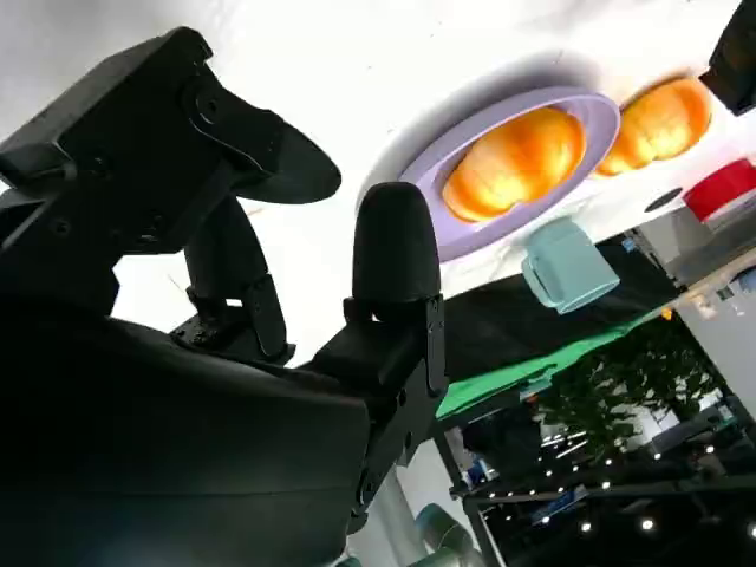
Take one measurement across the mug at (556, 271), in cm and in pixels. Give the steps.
Actual size ≈ 9.0 cm
Opposite edges: (531, 291), (594, 244)
Size in the image = √((594 - 531)² + (291 - 244)²) = 79 px
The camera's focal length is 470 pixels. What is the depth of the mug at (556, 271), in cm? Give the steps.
Distance = focal length · actual size / size in the image = 470 · 9.0 / 79 = 53.5 cm
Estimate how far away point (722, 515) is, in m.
4.099
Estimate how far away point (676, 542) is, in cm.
423.5
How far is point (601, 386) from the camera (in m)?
3.928
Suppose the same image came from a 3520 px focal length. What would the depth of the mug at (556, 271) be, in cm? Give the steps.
Distance = focal length · actual size / size in the image = 3520 · 9.0 / 79 = 401.0 cm
